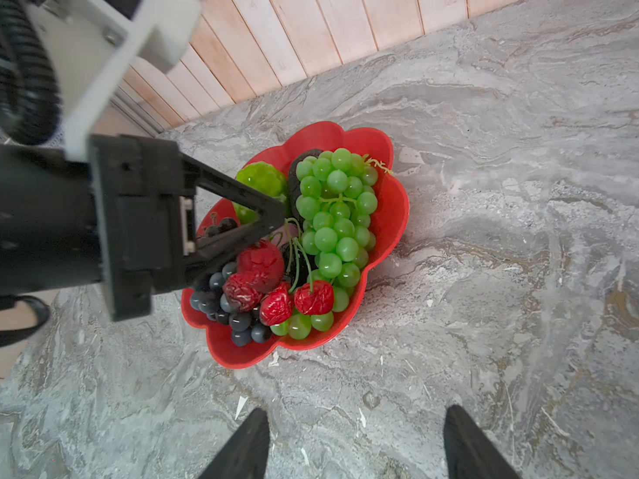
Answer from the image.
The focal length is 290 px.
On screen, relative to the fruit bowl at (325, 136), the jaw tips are lower.
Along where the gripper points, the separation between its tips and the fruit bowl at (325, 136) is 29.1 cm.
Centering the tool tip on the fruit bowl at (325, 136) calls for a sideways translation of 2.8 cm left.
